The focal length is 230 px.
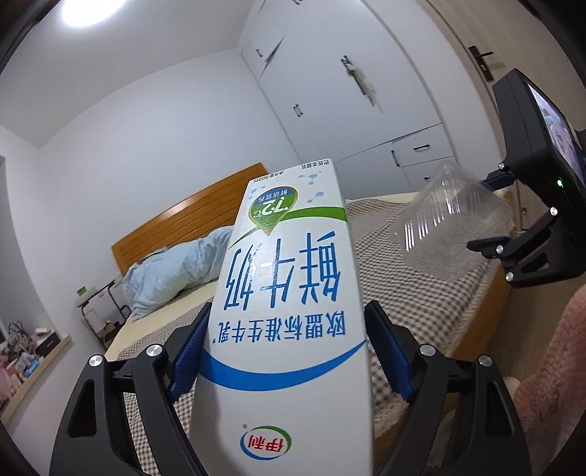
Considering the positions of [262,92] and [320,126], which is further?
[262,92]

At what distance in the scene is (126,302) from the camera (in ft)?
5.222

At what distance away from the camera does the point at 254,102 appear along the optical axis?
2.253m

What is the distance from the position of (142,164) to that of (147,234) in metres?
0.761

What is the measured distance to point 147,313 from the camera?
1209mm

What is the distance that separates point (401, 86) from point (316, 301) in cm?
145.8

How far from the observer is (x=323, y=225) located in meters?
0.122

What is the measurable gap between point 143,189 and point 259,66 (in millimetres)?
1896

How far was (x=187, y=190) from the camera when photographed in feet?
6.852

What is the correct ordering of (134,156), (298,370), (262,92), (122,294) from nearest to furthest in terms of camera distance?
(298,370), (122,294), (134,156), (262,92)

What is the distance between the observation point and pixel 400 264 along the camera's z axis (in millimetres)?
452

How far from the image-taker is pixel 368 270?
20.02 inches

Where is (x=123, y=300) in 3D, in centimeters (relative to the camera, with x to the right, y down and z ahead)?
(-149.6, 50.2, 159.1)

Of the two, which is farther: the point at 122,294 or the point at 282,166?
the point at 282,166

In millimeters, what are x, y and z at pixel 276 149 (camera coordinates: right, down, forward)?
(-142, -1076, 2371)

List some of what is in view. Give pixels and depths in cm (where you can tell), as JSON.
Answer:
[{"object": "clear plastic container", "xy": [451, 227]}, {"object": "white milk carton", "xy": [289, 293], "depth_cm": 10.0}, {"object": "checked bedspread", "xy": [421, 293], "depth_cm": 34.5}]

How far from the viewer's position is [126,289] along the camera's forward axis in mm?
1288

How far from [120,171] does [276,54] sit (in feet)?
6.629
